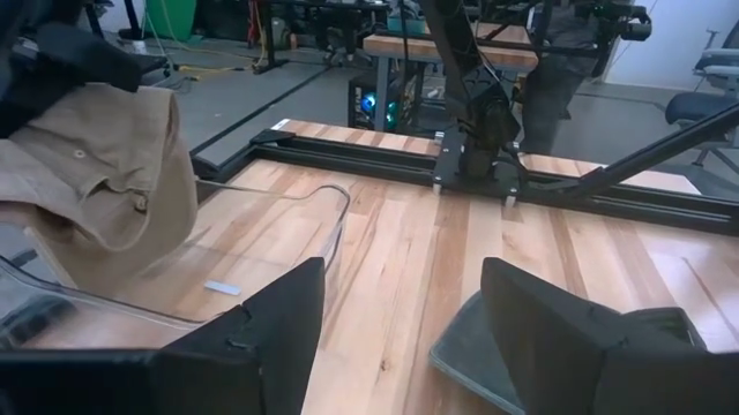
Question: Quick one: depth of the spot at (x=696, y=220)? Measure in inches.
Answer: ~19.7 inches.

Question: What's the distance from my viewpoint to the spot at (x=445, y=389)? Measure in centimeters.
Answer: ~29.7 centimeters.

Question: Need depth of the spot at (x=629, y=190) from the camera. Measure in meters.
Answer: ~0.544 meters.

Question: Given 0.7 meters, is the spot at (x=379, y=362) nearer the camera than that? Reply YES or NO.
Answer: YES.

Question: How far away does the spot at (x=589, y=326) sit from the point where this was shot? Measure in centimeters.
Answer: ~6.5 centimeters.

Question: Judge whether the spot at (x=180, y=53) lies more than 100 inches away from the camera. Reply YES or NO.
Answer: YES.

